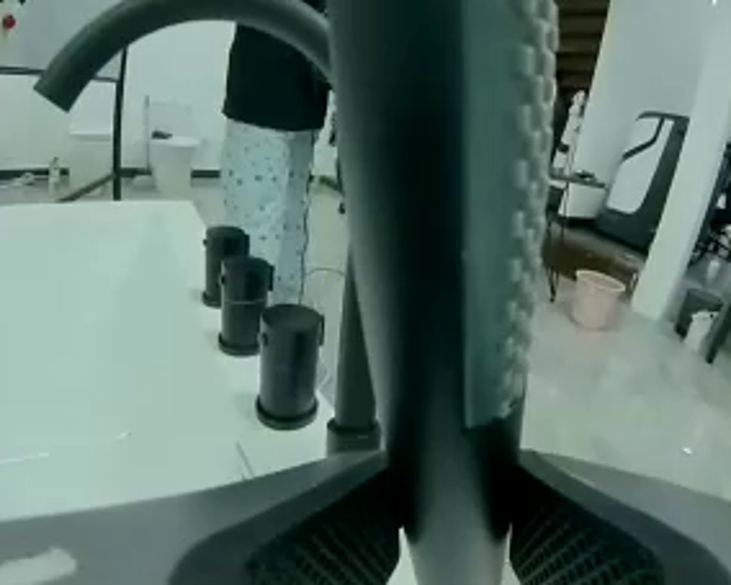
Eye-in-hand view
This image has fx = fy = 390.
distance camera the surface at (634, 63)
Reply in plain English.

In this image, the depth of the surface at (634, 63) is roughly 2.23 metres.

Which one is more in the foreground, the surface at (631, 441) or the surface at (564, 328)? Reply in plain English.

In the comparison between the surface at (631, 441) and the surface at (564, 328), the closer to the camera is the surface at (631, 441).

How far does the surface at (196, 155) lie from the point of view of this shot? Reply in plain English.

The camera depth at the surface at (196, 155) is 3.80 metres.

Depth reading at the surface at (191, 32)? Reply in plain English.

Judging by eye, the surface at (191, 32) is 3.27 metres from the camera.

